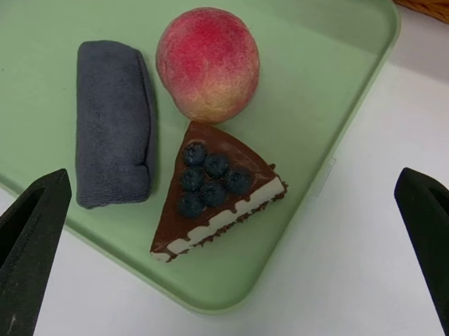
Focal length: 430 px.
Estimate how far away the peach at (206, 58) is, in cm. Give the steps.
Physical size ~ 7.3 cm
Endpoints: (180, 16), (239, 111)
Size in pixels = sqrt((239 - 180)**2 + (111 - 16)**2) = 112 px
Distance from the camera = focal length * physical size / size in pixels = 430 * 7.3 / 112 = 28.0 cm
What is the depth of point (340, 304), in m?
0.276
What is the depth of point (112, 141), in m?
0.285
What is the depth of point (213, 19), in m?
0.268
